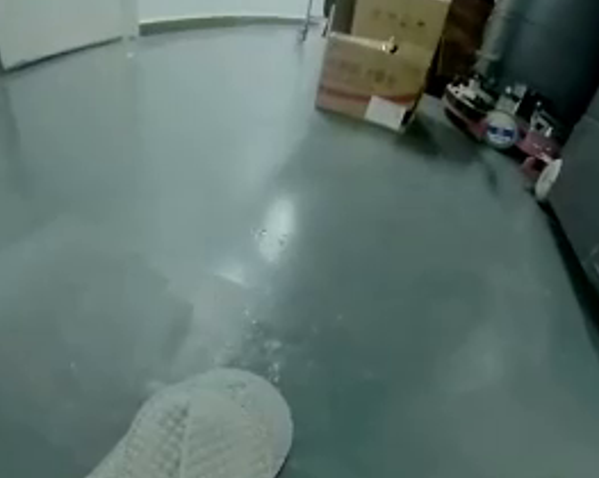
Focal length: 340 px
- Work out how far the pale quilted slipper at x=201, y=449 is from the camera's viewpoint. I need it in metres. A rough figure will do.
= 0.16
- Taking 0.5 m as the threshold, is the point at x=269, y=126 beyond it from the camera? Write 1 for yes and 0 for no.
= 1
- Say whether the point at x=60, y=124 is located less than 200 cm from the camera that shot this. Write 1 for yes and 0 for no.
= 1
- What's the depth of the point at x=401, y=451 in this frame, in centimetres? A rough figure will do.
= 29
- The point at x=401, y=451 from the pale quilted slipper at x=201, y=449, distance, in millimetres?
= 217
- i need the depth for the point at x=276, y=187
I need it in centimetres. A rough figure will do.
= 63
